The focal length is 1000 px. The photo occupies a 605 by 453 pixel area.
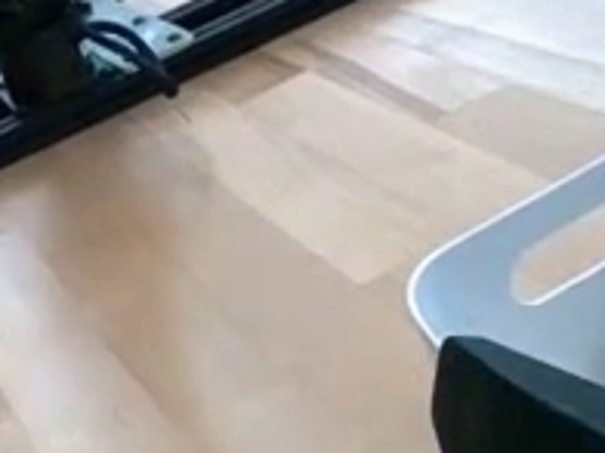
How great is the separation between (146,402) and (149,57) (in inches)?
11.25

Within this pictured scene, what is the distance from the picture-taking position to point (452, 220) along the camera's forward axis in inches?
17.36

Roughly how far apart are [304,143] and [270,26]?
0.153 m

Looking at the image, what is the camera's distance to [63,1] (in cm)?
57.4

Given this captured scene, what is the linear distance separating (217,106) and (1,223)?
0.146m

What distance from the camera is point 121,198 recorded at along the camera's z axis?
0.526 metres

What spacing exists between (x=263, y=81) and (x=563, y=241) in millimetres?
248

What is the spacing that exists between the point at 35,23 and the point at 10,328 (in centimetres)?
21.9

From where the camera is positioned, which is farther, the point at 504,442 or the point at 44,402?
the point at 44,402

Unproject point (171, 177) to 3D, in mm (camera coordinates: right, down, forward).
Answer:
(-71, -26, 533)

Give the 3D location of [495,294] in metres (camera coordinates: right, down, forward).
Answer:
(0.050, 0.018, 0.293)

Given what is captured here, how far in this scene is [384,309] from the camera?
40.1cm

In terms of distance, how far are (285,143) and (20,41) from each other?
0.178 metres

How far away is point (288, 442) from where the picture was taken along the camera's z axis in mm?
350

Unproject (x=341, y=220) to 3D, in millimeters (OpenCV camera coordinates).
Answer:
(14, -3, 460)

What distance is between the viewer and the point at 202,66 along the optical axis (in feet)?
2.104

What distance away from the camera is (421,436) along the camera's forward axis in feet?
1.122

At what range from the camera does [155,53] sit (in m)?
0.617

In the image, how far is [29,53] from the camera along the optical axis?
0.586 meters
